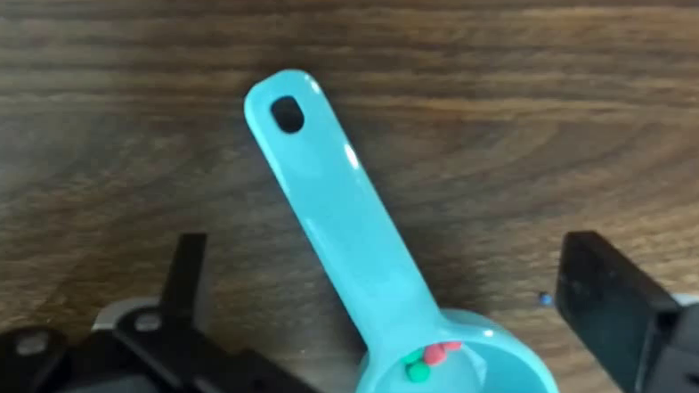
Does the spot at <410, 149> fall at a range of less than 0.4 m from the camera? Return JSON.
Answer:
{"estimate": true}
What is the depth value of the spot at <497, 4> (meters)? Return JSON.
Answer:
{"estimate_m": 0.180}
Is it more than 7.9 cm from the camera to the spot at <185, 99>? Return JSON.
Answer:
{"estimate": true}
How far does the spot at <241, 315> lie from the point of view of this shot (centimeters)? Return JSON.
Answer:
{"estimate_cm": 21.2}
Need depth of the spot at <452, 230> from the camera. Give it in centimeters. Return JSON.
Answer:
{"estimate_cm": 21.1}
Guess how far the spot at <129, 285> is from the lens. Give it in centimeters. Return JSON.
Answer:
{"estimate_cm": 20.0}
